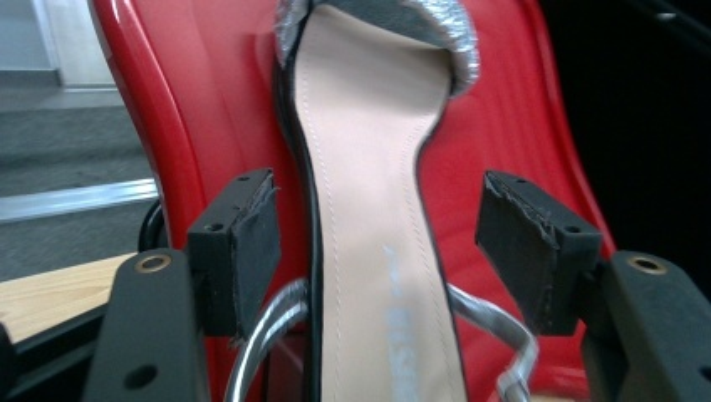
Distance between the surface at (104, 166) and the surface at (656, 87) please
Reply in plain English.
Roughly 166.2 centimetres in a straight line.

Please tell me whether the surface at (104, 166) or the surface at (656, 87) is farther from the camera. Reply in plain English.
Farther: the surface at (104, 166)

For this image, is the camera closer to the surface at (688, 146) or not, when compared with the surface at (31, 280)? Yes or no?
no

